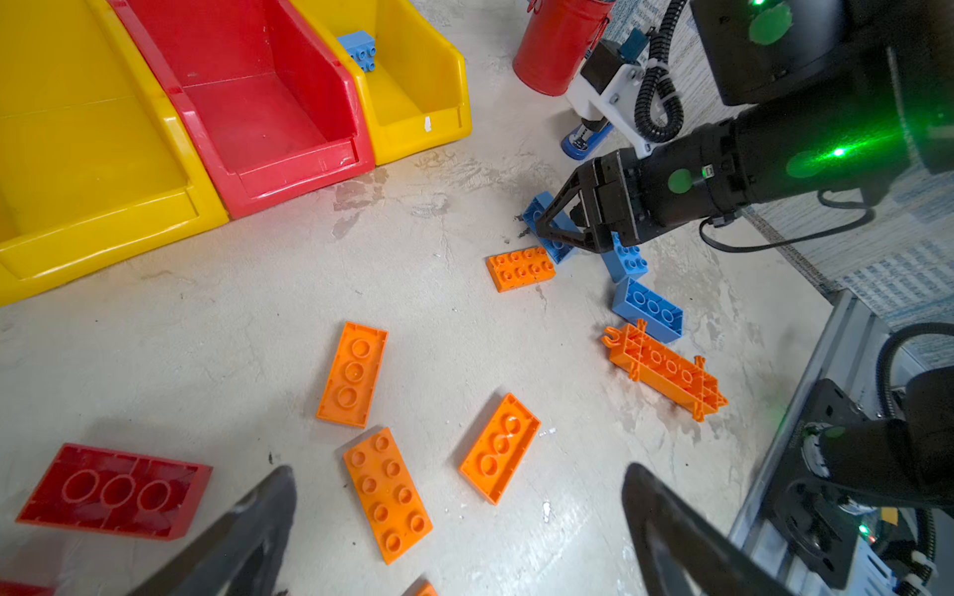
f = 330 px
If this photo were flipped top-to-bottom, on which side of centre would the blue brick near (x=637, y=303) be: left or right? right
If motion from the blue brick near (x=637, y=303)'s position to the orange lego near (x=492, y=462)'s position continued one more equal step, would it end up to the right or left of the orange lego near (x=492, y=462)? left
